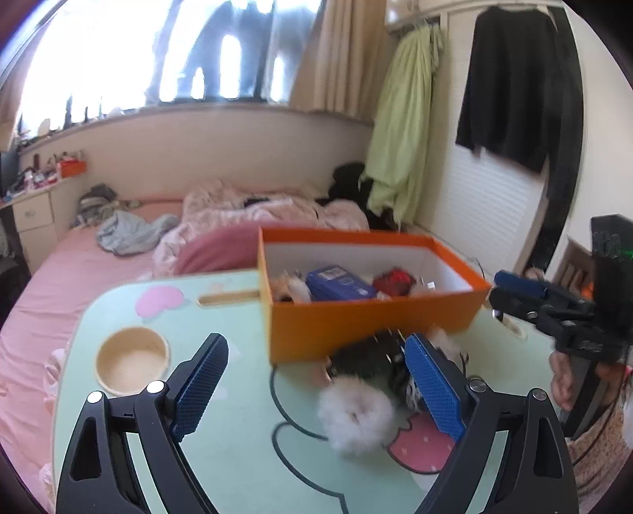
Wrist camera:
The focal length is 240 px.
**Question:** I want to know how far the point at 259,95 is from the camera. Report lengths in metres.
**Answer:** Roughly 1.157 m.

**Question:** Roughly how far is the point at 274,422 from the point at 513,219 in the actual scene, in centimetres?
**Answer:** Roughly 95.0 cm.

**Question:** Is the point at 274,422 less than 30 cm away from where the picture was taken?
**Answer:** Yep.

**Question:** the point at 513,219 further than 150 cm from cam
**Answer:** Nope.

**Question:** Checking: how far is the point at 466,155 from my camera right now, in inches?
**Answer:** Roughly 31.7 in.

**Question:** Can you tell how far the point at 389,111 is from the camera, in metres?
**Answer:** Roughly 0.956 m.

